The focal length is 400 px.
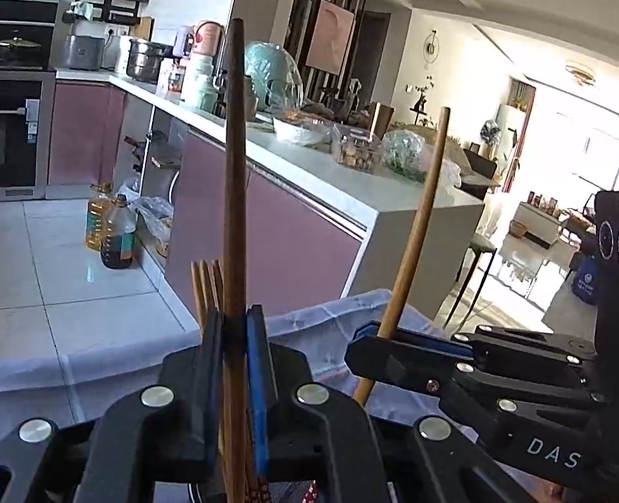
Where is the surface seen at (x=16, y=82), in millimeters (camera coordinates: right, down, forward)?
(-1515, -890, 1527)

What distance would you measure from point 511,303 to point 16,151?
4.072 metres

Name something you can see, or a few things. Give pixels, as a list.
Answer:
- single dark brown chopstick [234,187]
- lighter brown chopstick [418,226]

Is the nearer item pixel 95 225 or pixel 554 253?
pixel 95 225

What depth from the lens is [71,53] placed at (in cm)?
176.7

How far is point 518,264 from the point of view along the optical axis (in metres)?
3.946

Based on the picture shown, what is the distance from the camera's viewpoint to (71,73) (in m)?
1.711

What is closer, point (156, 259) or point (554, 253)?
point (156, 259)

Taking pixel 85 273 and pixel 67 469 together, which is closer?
pixel 67 469

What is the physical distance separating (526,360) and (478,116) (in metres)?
6.324

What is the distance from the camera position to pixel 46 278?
1427 millimetres

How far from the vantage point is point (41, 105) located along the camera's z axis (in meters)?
1.688

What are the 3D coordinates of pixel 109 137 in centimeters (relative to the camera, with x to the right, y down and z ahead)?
(-113.9, -65.7, 201.5)

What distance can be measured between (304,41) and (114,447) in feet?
12.358

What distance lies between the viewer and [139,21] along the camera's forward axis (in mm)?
2209

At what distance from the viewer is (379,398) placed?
0.416 meters

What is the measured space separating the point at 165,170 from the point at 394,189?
105.5cm

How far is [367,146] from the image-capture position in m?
1.047
